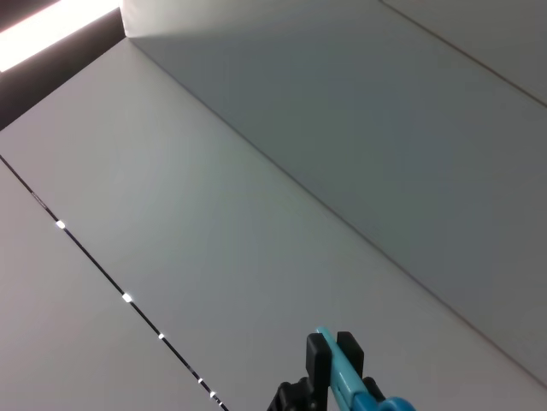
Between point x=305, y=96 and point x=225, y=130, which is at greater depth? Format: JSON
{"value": "point x=225, y=130"}
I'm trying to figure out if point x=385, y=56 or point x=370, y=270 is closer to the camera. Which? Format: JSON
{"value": "point x=385, y=56"}
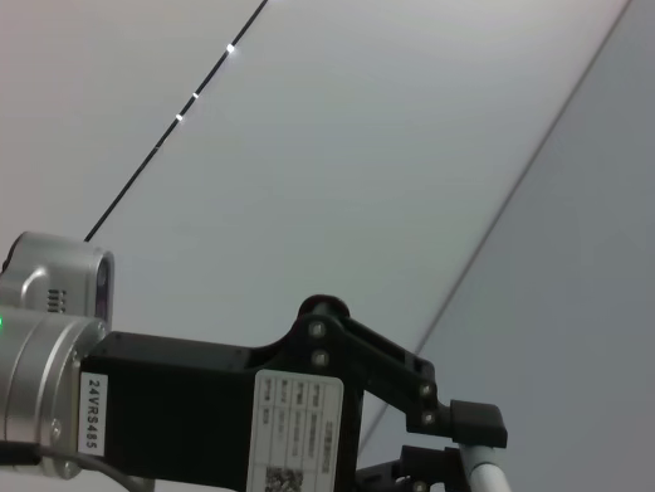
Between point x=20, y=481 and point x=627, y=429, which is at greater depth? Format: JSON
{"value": "point x=20, y=481"}
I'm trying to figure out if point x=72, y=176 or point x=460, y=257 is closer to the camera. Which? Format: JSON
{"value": "point x=72, y=176"}
